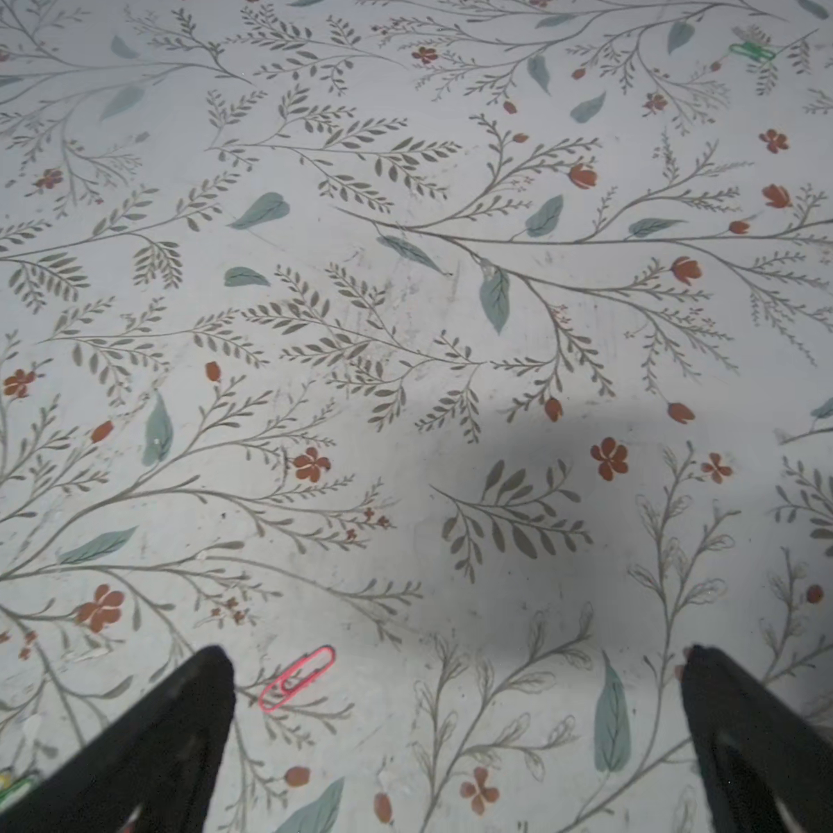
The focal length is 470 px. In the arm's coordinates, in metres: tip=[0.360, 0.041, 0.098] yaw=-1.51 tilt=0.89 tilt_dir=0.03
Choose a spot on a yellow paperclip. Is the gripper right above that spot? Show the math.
Yellow paperclip: at (1, 779)
Going straight down, the gripper lands at: (457, 658)
Gap right in the image ≈ -0.154 m
Gap up in the image ≈ -0.036 m
Image right, in the arm's axes = (cos(yaw), sin(yaw)) = (cos(-1.51), sin(-1.51)) = (0.061, -0.998)
Image up, in the arm's axes = (-sin(yaw), cos(yaw)) = (0.998, 0.061)
Move = gap right · image right + gap up · image up = -0.154 · (0.061, -0.998) + (-0.036) · (0.998, 0.061) = (-0.045, 0.151) m
New position = tip + move = (0.360, 0.041) + (-0.045, 0.151) = (0.315, 0.192) m
Distance to move = √((-0.045)² + 0.151²) = 0.158 m
Lined up (within 0.02 m)? 0.158 ≥ 0.02, so no
